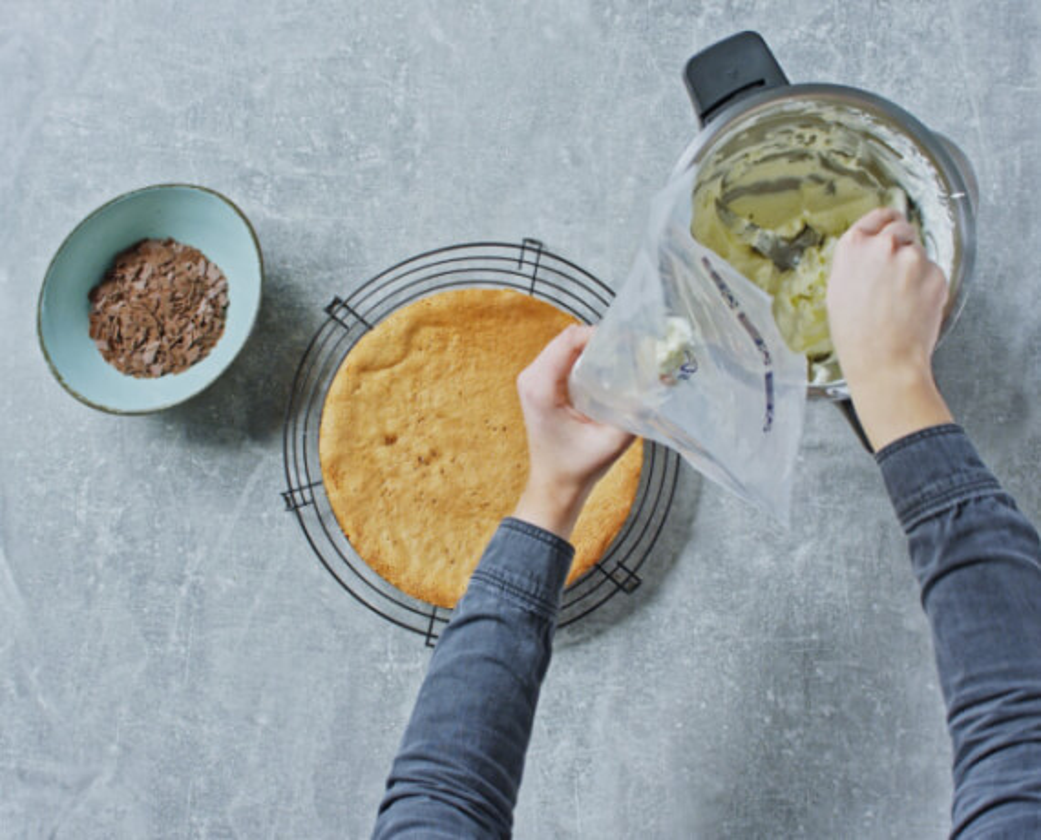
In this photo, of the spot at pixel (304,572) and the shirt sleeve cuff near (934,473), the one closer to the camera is the shirt sleeve cuff near (934,473).
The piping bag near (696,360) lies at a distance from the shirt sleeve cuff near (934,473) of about 16.6 centimeters.
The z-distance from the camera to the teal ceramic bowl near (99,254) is 115.7 centimeters.
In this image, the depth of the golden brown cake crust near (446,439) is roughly 112.9 centimeters.
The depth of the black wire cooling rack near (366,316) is 119.1 centimeters.
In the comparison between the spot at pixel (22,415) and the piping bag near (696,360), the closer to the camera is the piping bag near (696,360).
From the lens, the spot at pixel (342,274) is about 118.9 centimeters away.
